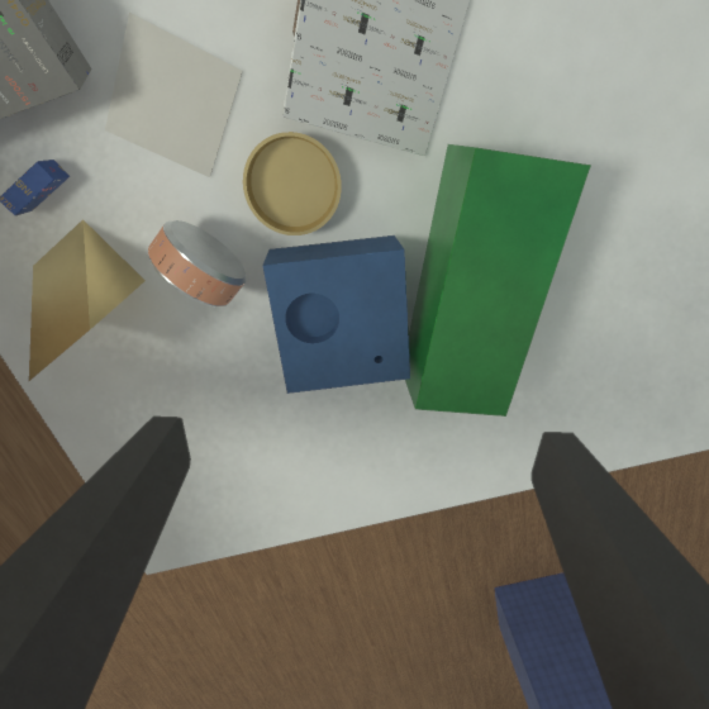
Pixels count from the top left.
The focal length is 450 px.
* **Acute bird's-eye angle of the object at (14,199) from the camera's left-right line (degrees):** 35 degrees
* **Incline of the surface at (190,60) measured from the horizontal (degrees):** 0 degrees
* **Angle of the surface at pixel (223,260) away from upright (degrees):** 0 degrees
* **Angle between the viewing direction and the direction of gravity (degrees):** 27 degrees
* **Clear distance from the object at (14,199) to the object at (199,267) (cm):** 9 cm
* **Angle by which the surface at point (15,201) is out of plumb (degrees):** 89 degrees
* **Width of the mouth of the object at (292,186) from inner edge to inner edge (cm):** 8 cm
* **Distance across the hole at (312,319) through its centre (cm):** 5 cm
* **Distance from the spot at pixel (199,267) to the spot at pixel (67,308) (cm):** 12 cm
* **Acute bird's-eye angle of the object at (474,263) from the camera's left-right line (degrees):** 82 degrees
